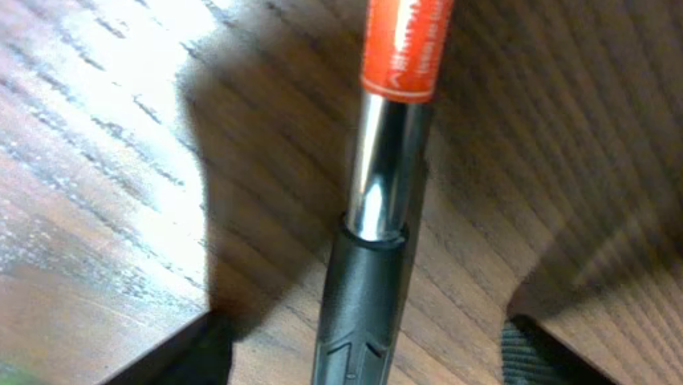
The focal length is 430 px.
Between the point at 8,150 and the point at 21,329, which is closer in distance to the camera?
the point at 8,150

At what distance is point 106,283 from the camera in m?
0.091

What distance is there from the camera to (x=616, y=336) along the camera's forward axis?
0.099 meters

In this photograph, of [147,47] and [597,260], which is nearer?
[147,47]

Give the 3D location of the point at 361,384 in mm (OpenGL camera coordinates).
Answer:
(4, -39, -88)

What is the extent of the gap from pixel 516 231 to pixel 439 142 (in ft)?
0.084

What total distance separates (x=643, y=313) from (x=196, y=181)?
100mm

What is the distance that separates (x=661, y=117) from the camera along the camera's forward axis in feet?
0.220

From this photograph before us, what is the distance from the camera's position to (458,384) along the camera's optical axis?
110mm

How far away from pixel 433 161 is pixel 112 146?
0.053 meters

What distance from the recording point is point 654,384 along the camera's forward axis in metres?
0.110

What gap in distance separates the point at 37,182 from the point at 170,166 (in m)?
0.024

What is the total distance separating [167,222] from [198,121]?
2.3 cm

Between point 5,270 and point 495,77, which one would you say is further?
point 5,270

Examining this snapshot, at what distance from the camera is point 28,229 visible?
0.084 meters

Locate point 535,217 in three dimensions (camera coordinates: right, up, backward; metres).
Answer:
(0.037, -0.005, -0.079)

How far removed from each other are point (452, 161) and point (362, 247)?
0.070 ft

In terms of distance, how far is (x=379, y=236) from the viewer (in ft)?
0.225

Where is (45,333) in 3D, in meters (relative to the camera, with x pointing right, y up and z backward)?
(-0.066, -0.032, -0.101)

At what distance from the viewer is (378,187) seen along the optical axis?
63mm

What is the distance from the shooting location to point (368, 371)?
0.282 ft
